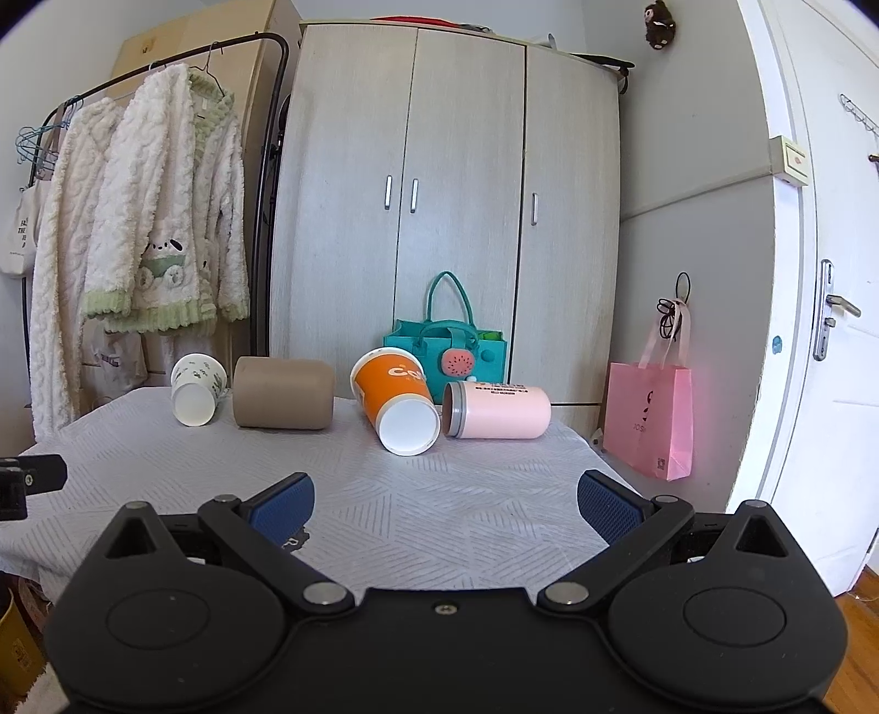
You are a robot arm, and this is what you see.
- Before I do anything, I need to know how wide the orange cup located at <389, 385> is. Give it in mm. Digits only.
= 66
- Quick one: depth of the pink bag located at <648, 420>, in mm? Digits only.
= 916
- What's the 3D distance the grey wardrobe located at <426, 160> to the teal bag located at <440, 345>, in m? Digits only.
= 0.543
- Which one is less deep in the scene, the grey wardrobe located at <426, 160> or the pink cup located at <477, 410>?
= pink cup
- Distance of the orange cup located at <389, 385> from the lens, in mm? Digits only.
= 397
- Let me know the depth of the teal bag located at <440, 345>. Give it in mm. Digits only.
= 945
